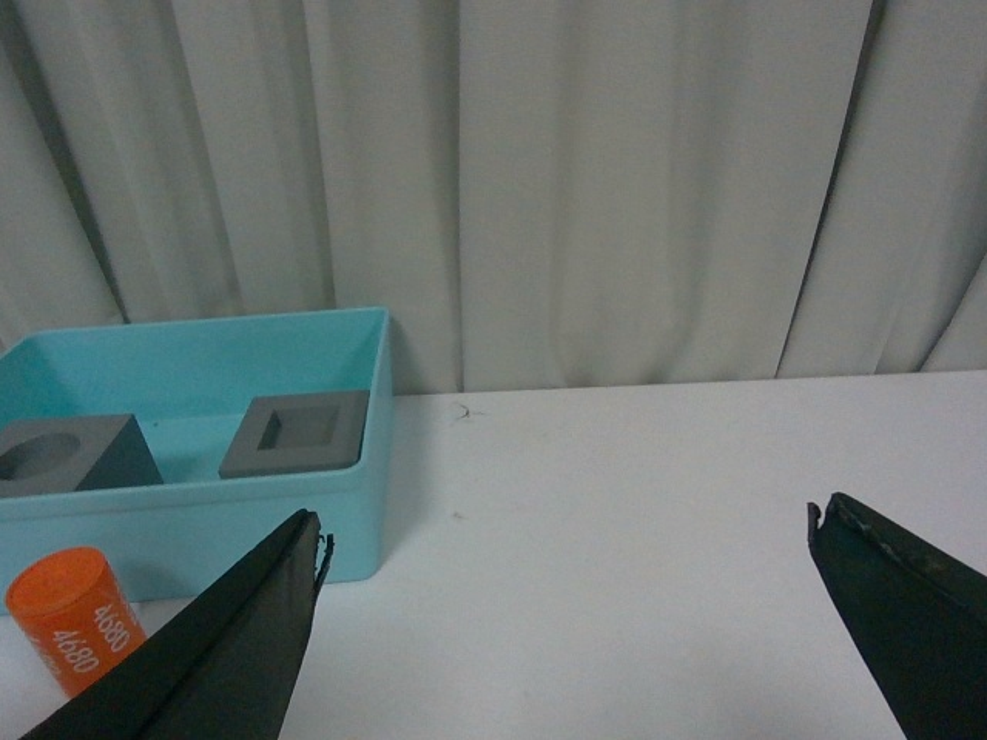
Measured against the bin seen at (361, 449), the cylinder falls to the left in the image.
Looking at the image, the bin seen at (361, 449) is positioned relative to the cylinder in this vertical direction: up.
